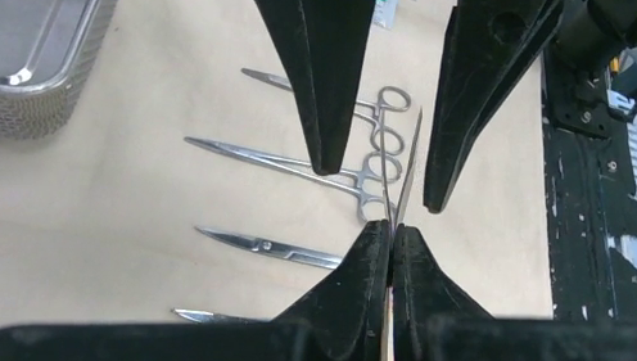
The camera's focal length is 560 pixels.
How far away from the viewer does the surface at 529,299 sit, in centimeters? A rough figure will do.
roughly 42 centimeters
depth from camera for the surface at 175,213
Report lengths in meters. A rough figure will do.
roughly 0.38 meters
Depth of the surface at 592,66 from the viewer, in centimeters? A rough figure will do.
roughly 53 centimeters
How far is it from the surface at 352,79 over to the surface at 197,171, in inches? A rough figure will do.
roughly 9 inches
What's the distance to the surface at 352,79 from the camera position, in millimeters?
roughly 185 millimeters
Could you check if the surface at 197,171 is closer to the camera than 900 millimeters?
yes
